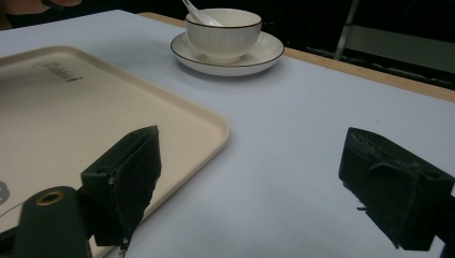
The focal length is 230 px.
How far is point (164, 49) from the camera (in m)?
0.43
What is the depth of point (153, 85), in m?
0.30
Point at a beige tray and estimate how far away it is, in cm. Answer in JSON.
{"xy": [74, 102], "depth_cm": 28.5}
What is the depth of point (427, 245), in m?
0.07
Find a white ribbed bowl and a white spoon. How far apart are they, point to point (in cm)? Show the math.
White ribbed bowl: pixel (224, 42), depth ≈ 31.6 cm
White spoon: pixel (201, 17), depth ≈ 37.5 cm
Offset across the image ≈ 7.3 cm
Depth offset = 37.5 - 31.6 = 5.9 cm
Straight-line distance = sqrt(offset across the image^2 + depth offset^2) = sqrt(7.3^2 + 5.9^2) = 9.4 cm
